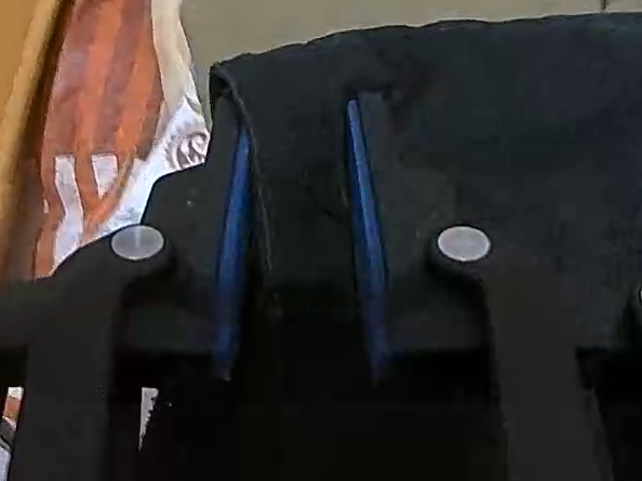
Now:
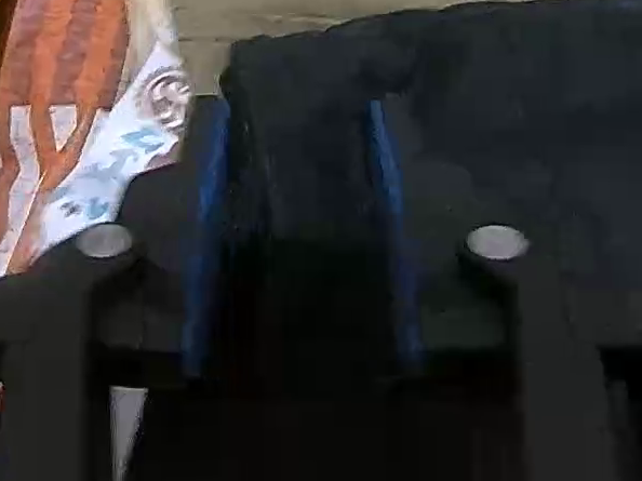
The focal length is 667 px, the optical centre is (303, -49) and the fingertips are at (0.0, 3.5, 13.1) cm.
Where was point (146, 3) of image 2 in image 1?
[175, 63]
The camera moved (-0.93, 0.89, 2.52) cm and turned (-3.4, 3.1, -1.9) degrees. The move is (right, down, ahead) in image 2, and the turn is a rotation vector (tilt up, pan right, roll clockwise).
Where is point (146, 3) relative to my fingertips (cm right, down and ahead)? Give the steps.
Match in image 1: (175, 63)
Lens distortion: too large to triangulate
Depth ≈ 22.3 cm
Right of the camera ≈ -5.4 cm
Down from the camera ≈ 1.8 cm
Offset = (right, down, depth) - fingertips = (-5.4, 1.8, 22.3) - (0.0, 3.5, 13.1) = (-5.4, -1.7, 9.2) cm
Would the fingertips close on that exact spot? no
